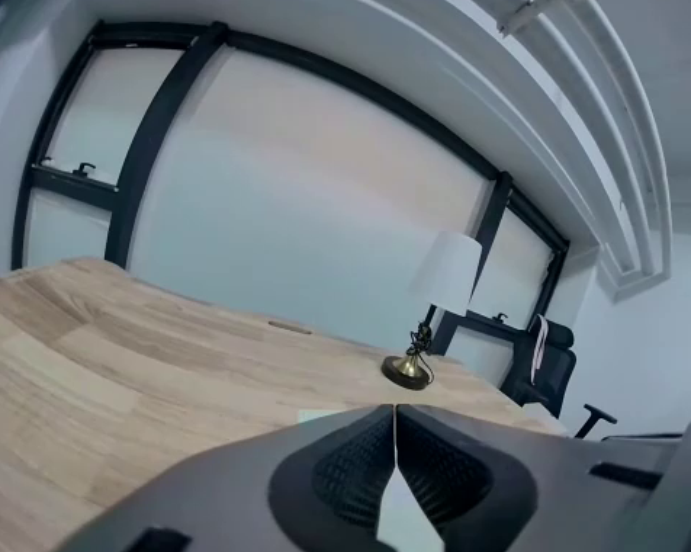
Could you estimate how far the spot at (555, 135) is from the camera? Round it.
Answer: about 71 cm
Compared with the spot at (346, 137), is the spot at (545, 228) farther from the camera?
Answer: yes
depth of the spot at (585, 240)
Round it.
Answer: about 101 cm
How far does the spot at (489, 329) lie from the point of view of this shot? Round it.
Answer: about 117 cm
Depth to the spot at (473, 208), please. Round it.
Answer: about 108 cm
dist the spot at (360, 153) to the spot at (473, 208)? Round it.
Answer: about 68 cm
